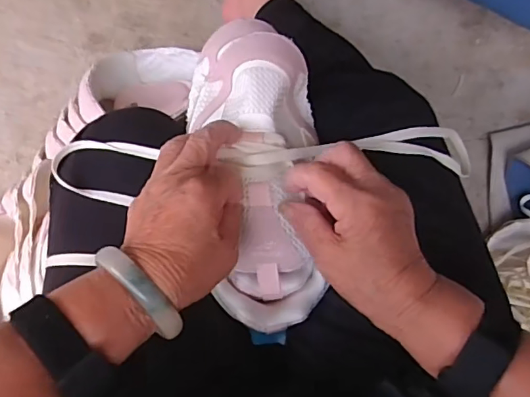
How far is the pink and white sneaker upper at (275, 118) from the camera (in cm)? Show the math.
Edge pixels: (235, 21), (283, 330)
Physical span: about 24.1 cm
Span in the image = sqrt((283 - 235)^2 + (330 - 21)^2) = 313 px
Focal length: about 500 px
Depth = focal length * physical span / span in the image = 500 * 24.1 / 313 = 38.5 cm
